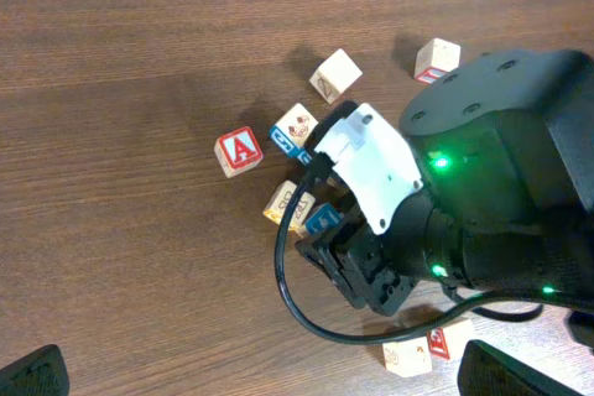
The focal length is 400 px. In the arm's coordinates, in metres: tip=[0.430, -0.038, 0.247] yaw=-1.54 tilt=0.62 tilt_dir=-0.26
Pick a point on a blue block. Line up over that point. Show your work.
Blue block: pixel (291, 149)
Going straight down, the gripper lands at: (204, 301)
Error right in the image ≈ 0.072 m
Error up in the image ≈ 0.136 m
Image right, in the arm's axes = (cos(yaw), sin(yaw)) = (cos(-1.54), sin(-1.54)) = (0.031, -1.000)
Image up, in the arm's axes = (-sin(yaw), cos(yaw)) = (1.000, 0.031)
Move = error right × image right + error up × image up = 0.072 × (0.031, -1.000) + 0.136 × (1.000, 0.031) = (0.138, -0.068) m
New position = tip + move = (0.430, -0.038) + (0.138, -0.068) = (0.568, -0.106) m
Length of the move = √(0.138² + (-0.068)²) = 0.154 m
Lined up before the move (within 0.02 m)? 0.154 ≥ 0.02, so no
